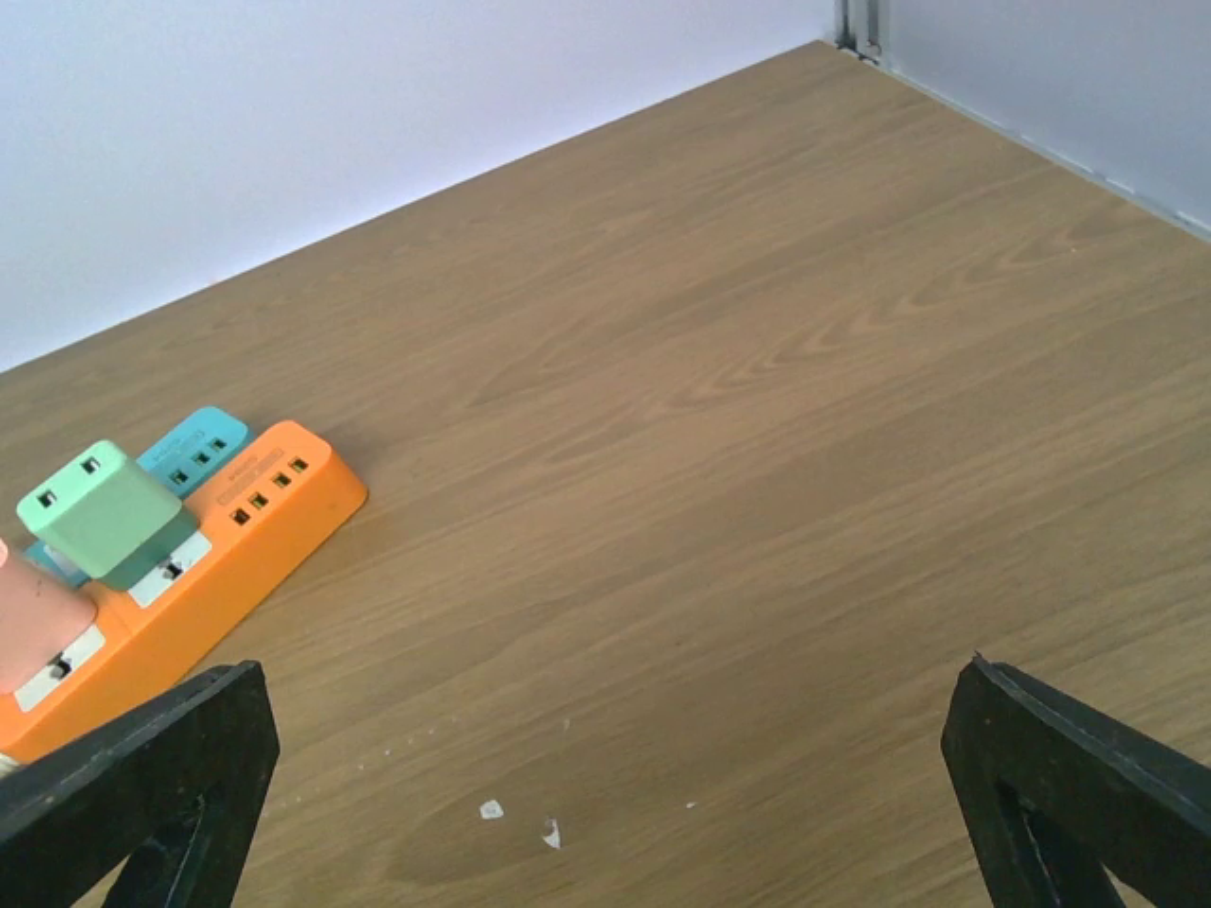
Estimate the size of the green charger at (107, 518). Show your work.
Physical size ≈ 4.9 cm
Endpoints: (59, 470), (154, 565)
Size in pixels = √((154 - 59)² + (565 - 470)²) = 134 px
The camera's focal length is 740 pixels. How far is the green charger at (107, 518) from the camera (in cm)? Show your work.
Distance from the camera = focal length · physical size / size in pixels = 740 · 4.9 / 134 = 27.1 cm
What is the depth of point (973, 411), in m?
0.283
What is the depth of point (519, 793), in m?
0.231
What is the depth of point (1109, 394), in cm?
27.2
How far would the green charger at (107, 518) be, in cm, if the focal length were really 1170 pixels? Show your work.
Distance from the camera = focal length · physical size / size in pixels = 1170 · 4.9 / 134 = 42.8 cm
